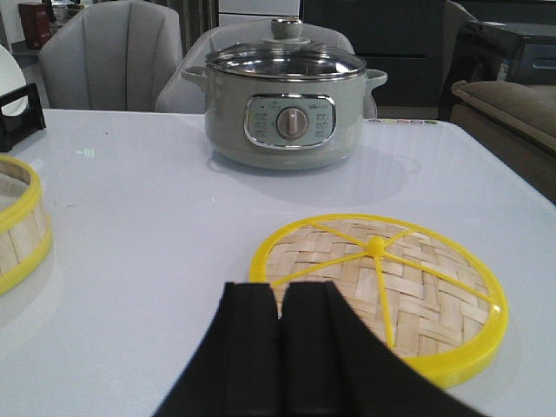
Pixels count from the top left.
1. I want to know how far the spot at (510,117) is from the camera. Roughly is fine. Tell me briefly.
Somewhere near 135 cm.
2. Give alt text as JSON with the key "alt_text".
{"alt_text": "A white table with an electric cooking pot, a woven lid with a yellow rim, and a dark gripper in the foreground."}
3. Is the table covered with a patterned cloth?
No, the tabletop is plain and white.
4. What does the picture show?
A dark gripper reaches over a white table holding a woven yellow-rimmed lid, part of a matching yellow-rimmed container and an electric pot with a glass lid, with grey chairs behind.
